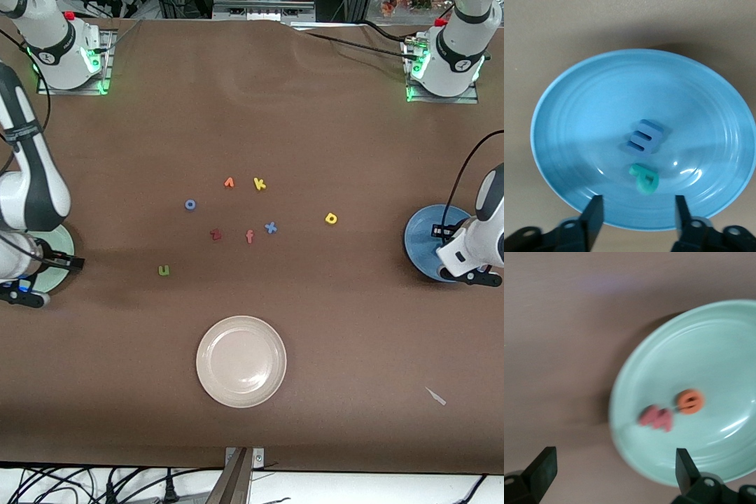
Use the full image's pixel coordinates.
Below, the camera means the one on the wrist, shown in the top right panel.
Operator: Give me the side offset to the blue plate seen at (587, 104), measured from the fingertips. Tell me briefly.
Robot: About 45 mm left, I think.
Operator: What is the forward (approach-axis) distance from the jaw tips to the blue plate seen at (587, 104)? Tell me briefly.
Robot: Estimated 18 mm.
